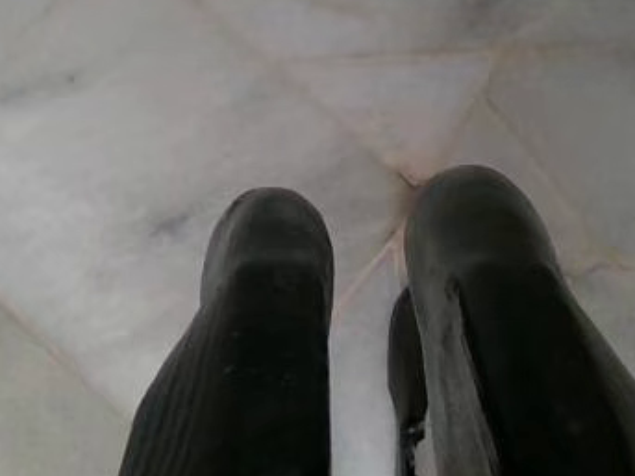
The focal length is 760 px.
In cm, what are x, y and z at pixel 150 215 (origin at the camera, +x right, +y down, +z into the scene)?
(-14.5, -2.0, 65.8)

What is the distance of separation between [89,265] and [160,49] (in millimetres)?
200

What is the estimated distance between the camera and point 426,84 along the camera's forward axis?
0.63m

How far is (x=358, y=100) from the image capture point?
24.99 inches

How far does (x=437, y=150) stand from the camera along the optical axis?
2.073 feet

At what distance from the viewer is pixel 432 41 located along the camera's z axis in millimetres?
626

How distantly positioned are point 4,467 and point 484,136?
1.676 ft

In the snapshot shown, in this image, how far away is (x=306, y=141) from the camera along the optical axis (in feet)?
2.10

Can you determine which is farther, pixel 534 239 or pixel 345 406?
pixel 345 406

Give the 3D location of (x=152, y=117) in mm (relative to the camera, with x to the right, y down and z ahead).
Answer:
(-144, -105, 651)

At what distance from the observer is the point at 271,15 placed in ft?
2.09

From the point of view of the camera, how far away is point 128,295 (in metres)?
0.66

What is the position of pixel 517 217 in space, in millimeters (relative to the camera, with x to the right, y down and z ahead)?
(23, -2, 88)

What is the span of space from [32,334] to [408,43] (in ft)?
1.36

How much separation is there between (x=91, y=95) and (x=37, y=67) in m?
0.06

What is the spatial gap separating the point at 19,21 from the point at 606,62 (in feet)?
1.67

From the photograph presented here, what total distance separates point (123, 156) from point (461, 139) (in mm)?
292

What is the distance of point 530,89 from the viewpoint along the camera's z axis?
622 millimetres

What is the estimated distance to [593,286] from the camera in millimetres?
628

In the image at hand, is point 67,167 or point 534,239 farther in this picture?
point 67,167

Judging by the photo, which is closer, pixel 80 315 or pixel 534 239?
pixel 534 239
